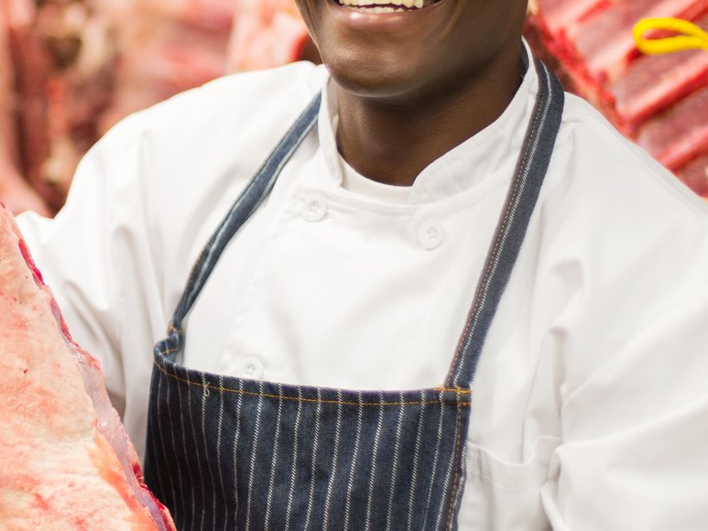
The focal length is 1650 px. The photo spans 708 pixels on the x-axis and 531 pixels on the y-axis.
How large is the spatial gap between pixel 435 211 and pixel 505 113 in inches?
5.0

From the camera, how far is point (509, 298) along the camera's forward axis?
5.26 ft

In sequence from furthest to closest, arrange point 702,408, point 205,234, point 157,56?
point 157,56 → point 205,234 → point 702,408

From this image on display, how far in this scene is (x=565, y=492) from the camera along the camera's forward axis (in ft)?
4.88

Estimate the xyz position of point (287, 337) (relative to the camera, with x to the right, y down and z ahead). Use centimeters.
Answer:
(-7, 7, 167)

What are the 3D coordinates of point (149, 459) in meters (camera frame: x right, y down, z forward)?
(-0.22, 0.21, 1.75)

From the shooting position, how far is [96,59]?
9.10 feet

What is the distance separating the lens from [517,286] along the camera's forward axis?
1.61m

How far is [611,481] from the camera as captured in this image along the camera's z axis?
1.45 m

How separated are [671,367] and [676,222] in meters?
0.18

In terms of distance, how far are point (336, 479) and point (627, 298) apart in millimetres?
314

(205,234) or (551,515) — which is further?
(205,234)

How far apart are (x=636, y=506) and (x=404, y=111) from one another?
49 centimetres

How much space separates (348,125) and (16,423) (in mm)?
533

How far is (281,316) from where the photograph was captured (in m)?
1.68

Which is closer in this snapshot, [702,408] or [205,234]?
[702,408]

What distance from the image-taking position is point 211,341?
1721mm

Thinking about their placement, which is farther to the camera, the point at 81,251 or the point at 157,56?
the point at 157,56

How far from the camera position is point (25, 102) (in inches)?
111

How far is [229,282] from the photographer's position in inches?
68.7

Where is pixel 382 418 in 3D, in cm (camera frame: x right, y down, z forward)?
(3, 14, 157)

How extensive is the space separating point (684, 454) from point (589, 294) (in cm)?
17

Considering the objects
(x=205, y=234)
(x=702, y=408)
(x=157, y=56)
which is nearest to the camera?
(x=702, y=408)
